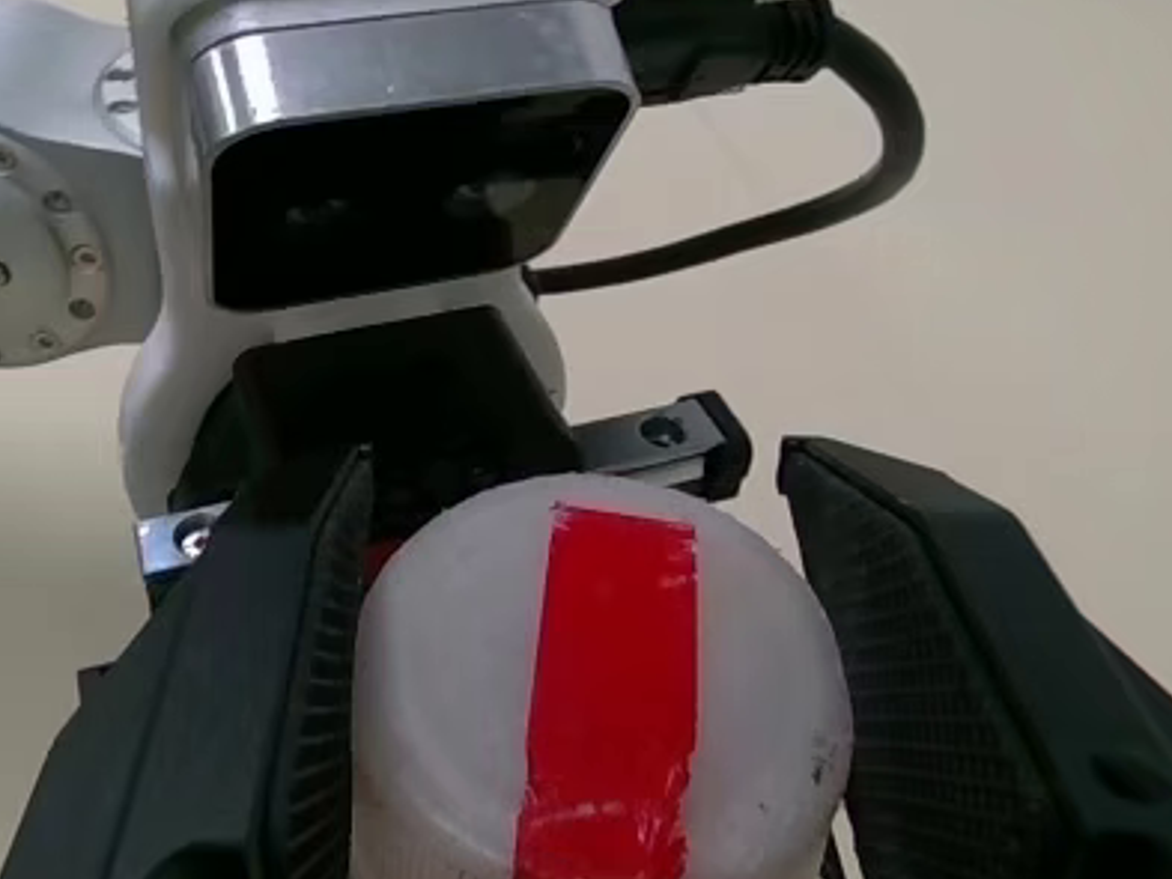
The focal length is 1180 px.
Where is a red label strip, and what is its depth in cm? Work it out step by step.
Pixel: (612, 695)
Opposite edges: (527, 750), (687, 769)
Apparent span = sqrt((687 - 527)^2 + (769 - 750)^2) = 161 px
Actual span: about 1.1 cm
Depth = focal length * actual span / apparent span = 1180 * 1.1 / 161 = 8.1 cm
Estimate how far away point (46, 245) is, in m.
0.199
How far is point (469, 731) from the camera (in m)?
0.079
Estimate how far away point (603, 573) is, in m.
0.085
